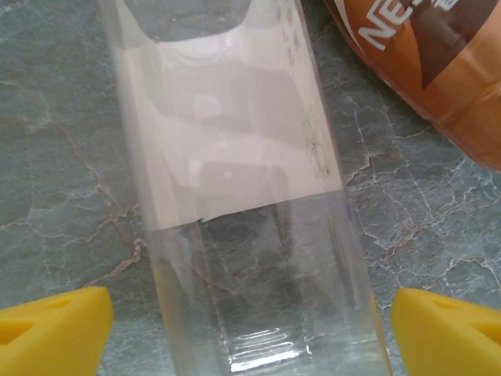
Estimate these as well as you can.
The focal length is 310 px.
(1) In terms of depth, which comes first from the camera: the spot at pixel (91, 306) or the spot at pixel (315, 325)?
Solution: the spot at pixel (91, 306)
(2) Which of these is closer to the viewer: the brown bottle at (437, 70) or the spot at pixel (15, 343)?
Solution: the spot at pixel (15, 343)
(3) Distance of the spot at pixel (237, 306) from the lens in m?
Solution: ~0.121 m
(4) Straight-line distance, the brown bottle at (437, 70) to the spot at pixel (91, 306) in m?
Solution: ~0.124 m
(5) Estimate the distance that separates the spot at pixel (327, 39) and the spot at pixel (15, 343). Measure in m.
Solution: ~0.152 m
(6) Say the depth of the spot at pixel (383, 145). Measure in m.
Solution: ~0.137 m
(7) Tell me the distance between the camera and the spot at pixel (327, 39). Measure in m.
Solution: ~0.140 m
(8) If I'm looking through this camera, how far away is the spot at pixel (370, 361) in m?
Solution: ~0.121 m
